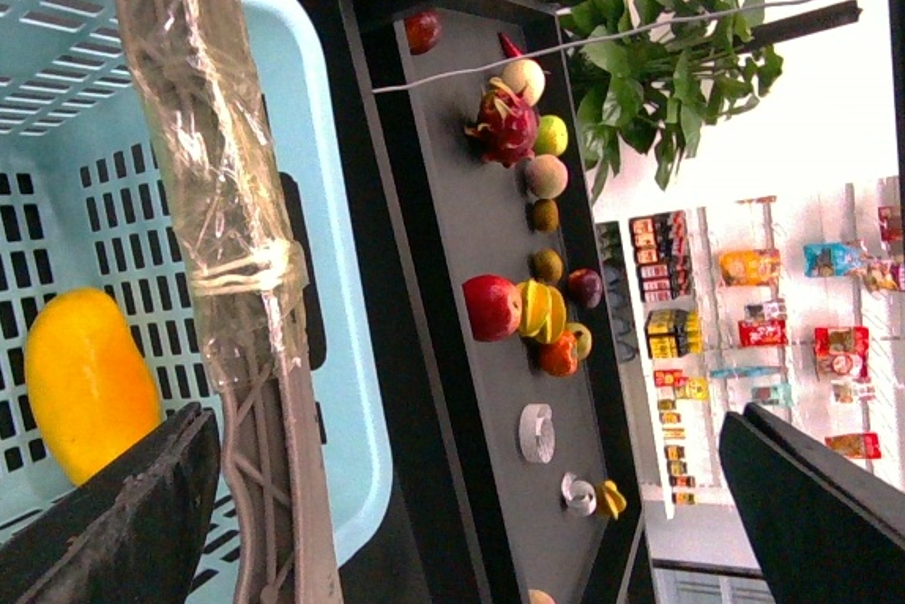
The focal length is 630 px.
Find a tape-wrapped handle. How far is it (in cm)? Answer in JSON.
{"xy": [218, 231], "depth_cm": 10.0}
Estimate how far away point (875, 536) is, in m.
0.073
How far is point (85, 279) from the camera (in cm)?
40.4
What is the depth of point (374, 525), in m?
0.342
